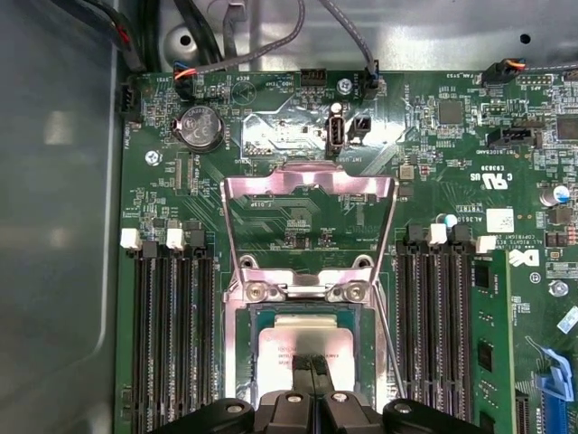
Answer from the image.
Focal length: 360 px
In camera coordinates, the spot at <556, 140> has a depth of 17.3 cm.
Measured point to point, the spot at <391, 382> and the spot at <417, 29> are 18.3 cm apart.
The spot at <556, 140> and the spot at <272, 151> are 14.0 cm apart.
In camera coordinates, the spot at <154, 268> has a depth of 16.8 cm.
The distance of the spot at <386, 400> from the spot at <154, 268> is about 12.4 cm.
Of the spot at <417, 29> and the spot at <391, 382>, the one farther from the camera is the spot at <417, 29>.
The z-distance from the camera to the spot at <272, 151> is 17.5 cm.
